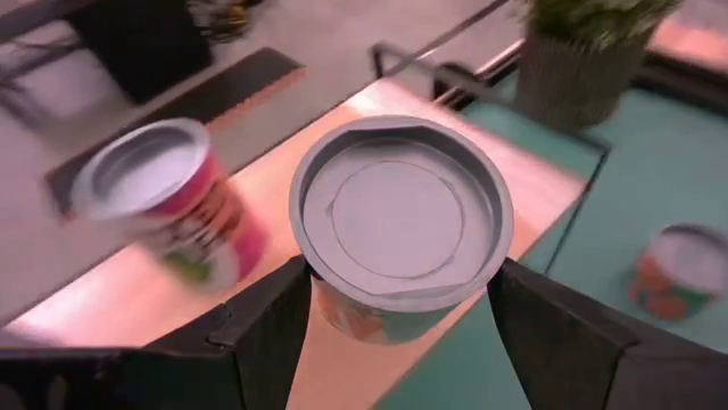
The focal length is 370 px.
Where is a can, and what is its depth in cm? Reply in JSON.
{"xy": [150, 183], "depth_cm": 18.0}
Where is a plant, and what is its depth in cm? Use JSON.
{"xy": [597, 24], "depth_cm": 35.0}
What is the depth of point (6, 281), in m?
1.530
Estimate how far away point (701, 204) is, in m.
0.372
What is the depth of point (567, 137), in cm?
45.4
